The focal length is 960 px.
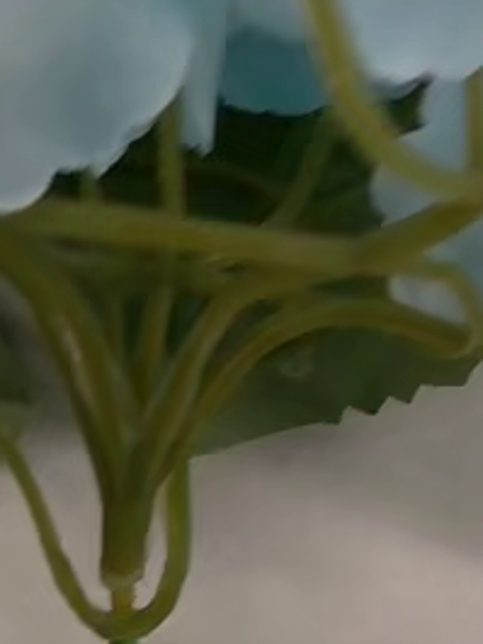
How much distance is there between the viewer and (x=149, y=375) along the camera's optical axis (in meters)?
0.115

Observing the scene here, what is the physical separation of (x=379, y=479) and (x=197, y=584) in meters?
0.027

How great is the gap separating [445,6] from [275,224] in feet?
0.131

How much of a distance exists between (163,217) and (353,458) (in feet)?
0.131

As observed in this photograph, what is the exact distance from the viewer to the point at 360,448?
0.405ft

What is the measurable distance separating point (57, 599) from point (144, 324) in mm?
36

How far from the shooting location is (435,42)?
0.276 feet

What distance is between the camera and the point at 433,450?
12.6 cm

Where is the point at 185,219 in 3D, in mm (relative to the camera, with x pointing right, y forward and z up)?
(-7, 111, 12)

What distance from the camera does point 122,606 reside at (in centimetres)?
11.8

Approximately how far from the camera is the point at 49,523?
0.116 metres

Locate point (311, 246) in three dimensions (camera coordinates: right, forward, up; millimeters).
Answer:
(8, 113, 9)

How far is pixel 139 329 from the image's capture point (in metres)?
0.114

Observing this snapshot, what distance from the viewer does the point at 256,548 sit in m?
0.122

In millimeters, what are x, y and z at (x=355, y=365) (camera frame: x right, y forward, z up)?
(14, 122, -5)

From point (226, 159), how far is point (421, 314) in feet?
0.103

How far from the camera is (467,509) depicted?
0.422ft
